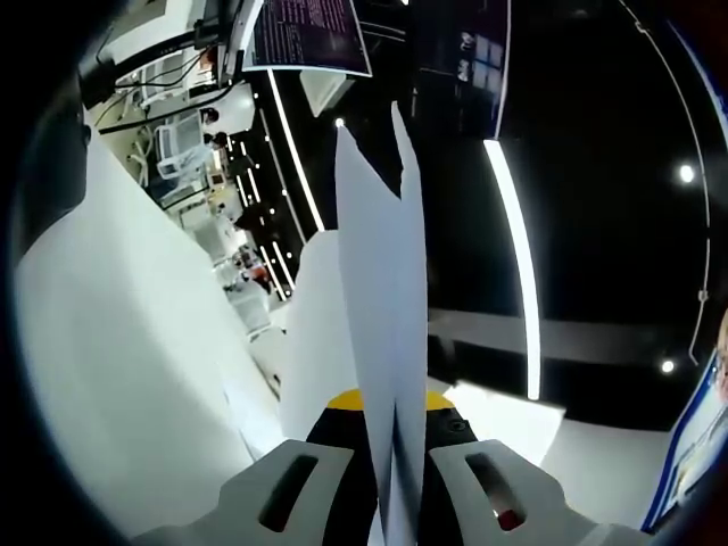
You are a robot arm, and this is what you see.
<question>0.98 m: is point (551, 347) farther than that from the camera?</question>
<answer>yes</answer>
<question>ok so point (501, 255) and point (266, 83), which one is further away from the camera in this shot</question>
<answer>point (266, 83)</answer>
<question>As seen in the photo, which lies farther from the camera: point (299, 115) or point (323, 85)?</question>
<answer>point (299, 115)</answer>
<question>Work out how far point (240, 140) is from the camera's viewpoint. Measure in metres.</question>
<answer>about 4.90 m</answer>
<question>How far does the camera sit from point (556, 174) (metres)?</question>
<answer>about 1.46 m</answer>
